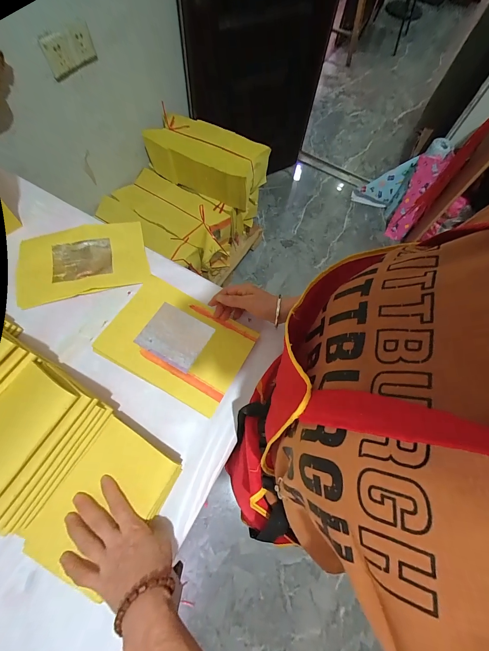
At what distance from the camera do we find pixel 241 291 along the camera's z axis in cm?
43.9

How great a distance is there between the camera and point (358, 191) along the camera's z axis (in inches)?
75.04

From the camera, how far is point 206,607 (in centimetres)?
102.2

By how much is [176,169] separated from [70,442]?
119.7cm

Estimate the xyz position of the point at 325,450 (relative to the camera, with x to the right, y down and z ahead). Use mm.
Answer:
(47, 72, 155)

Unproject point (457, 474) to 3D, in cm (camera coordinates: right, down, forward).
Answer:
(9.1, 6.4, 11.5)

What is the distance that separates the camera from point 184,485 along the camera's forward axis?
1.272ft

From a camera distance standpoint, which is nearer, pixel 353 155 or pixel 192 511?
pixel 192 511

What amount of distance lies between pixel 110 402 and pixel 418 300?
43.3cm

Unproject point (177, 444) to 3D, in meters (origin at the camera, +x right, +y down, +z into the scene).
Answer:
(-0.101, 0.181, 0.408)

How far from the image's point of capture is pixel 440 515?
113 millimetres

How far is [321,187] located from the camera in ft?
6.774

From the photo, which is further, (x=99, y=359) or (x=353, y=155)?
(x=353, y=155)

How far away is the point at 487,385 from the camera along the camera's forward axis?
0.126 meters

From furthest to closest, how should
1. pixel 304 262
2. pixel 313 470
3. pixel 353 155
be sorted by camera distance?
pixel 353 155 > pixel 304 262 > pixel 313 470

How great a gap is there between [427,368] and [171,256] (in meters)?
1.118

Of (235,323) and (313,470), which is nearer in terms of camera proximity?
(313,470)

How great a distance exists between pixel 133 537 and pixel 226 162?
1.182m

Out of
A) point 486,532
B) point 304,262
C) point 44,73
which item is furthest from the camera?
point 304,262

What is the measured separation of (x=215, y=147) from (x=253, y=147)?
0.158m

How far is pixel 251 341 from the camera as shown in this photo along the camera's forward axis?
0.461 metres

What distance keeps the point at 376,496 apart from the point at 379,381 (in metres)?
0.059

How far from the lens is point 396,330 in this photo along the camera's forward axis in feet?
0.544
